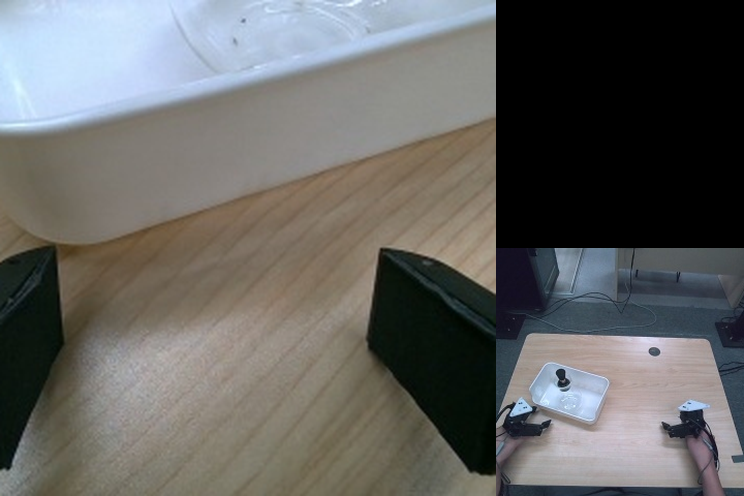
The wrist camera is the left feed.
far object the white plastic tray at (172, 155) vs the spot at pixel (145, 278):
The spot at pixel (145, 278)
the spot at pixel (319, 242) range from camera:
12.4 cm
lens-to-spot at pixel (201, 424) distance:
9.7 cm
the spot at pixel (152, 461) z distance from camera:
9.2 cm
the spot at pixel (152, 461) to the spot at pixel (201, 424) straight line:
1.3 cm
